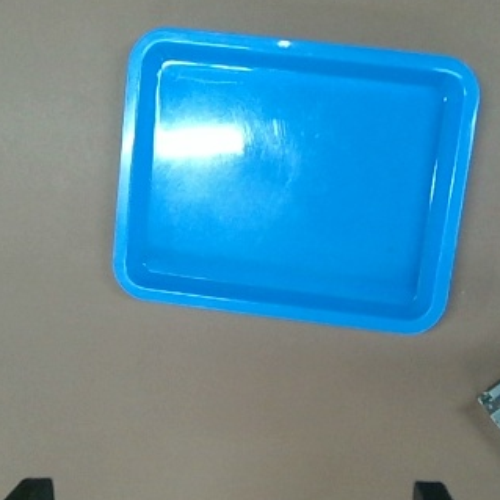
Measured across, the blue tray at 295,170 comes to 32.7 cm.
